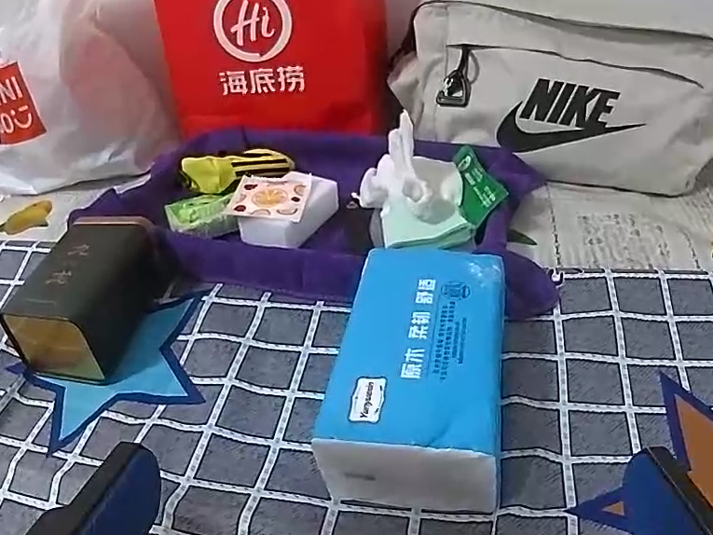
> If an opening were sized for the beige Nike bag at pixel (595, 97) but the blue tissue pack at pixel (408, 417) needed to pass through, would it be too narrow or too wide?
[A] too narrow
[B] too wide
[B]
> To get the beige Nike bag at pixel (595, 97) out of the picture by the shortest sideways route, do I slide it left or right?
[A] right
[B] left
[A]
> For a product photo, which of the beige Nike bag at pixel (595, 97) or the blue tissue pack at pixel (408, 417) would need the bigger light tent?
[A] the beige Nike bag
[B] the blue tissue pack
[A]
